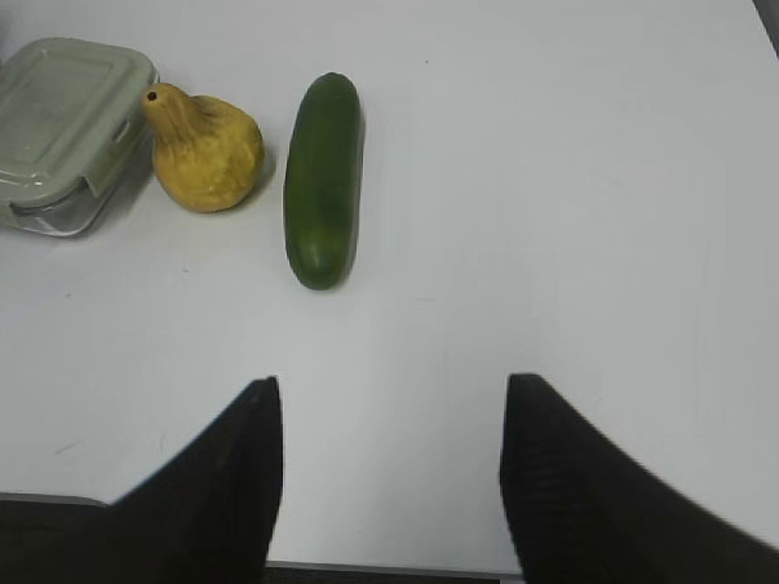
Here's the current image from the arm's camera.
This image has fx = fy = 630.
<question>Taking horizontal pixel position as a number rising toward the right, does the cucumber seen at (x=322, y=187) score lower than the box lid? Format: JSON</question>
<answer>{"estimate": "no"}</answer>
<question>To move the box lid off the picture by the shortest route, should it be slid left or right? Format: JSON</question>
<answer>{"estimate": "left"}</answer>
